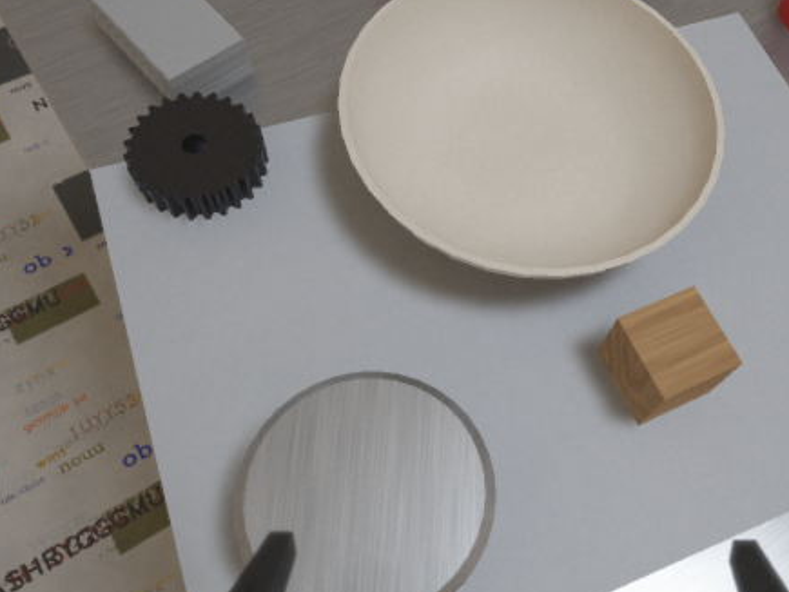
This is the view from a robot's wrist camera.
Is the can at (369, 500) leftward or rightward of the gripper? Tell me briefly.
Easy: left.
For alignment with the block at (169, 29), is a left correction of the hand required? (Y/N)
Y
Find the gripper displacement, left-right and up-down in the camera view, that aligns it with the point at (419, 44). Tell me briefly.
Move 4.5 cm left and 2.4 cm up to align with the point at (419, 44).
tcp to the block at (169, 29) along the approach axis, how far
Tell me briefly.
26.2 cm from the fingertips.
